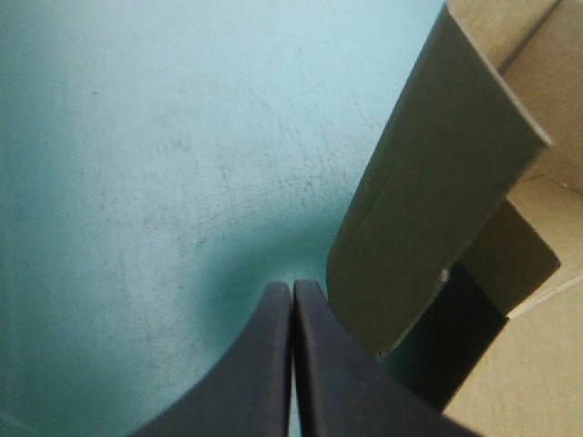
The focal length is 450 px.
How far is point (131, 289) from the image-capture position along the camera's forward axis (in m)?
0.315

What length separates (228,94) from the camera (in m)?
0.400

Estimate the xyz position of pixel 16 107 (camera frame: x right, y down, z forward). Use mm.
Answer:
(-195, -63, 327)

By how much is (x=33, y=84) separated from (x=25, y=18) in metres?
0.059

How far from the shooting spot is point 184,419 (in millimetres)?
62

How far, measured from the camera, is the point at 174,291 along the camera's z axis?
1.070 feet

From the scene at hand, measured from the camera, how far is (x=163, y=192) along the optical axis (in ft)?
1.140

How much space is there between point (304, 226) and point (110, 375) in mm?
182

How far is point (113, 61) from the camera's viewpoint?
36.9cm

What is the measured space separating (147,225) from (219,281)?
0.224ft

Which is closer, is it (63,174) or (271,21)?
(63,174)

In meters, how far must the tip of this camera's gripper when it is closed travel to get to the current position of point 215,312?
0.227

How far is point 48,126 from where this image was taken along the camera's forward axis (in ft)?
1.087

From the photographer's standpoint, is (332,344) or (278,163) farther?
(278,163)

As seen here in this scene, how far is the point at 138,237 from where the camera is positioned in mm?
330

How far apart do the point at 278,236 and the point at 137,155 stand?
0.129 meters

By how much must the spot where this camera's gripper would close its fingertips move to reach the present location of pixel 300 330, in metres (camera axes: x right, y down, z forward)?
(0.001, -0.003, -0.026)

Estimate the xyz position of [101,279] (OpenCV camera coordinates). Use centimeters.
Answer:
(-12.8, 5.8, 31.0)

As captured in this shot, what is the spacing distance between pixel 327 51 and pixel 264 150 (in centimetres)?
14.3

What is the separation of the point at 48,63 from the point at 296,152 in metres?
0.209

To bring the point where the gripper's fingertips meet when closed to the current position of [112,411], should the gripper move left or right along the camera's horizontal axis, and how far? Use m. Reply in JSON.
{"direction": "left", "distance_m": 0.112}

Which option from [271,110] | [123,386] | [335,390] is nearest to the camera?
[335,390]

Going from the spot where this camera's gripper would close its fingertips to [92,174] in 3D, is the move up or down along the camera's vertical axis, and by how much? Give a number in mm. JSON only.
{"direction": "up", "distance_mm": 47}

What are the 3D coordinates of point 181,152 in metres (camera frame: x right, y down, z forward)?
(-0.086, -0.035, 0.365)

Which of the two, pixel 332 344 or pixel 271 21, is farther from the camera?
pixel 271 21

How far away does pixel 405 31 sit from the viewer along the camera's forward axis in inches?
20.58

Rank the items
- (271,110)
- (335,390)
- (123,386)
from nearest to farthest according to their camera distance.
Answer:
(335,390) < (123,386) < (271,110)
